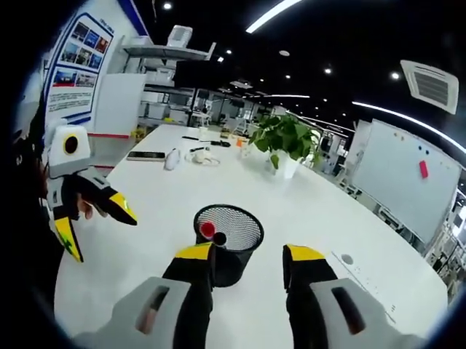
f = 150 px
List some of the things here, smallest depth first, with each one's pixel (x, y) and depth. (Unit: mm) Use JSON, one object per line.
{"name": "red marker", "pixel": [207, 229], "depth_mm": 144}
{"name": "black mesh pen holder", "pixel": [236, 233], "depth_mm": 216}
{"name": "black smartphone", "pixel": [132, 155], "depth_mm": 476}
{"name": "white computer mouse", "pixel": [172, 158], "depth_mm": 503}
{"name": "green potted plant", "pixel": [288, 141], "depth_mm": 606}
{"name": "white cable", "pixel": [200, 157], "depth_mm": 637}
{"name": "metal shelf", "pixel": [142, 121], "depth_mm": 1795}

